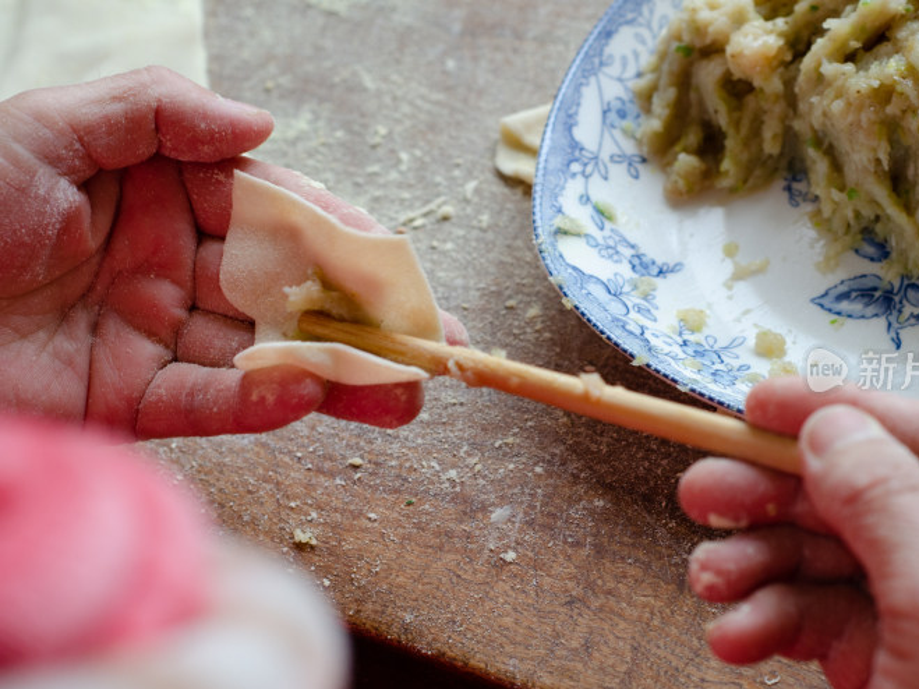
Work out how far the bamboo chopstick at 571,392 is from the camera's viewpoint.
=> ~32.7 cm
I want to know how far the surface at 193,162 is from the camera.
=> ~40.4 cm
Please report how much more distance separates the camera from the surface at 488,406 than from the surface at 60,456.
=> ~22.9 cm
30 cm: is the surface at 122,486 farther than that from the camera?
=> no
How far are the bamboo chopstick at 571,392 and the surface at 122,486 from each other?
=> ~14.1 cm
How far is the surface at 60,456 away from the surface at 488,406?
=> ~23.6 cm
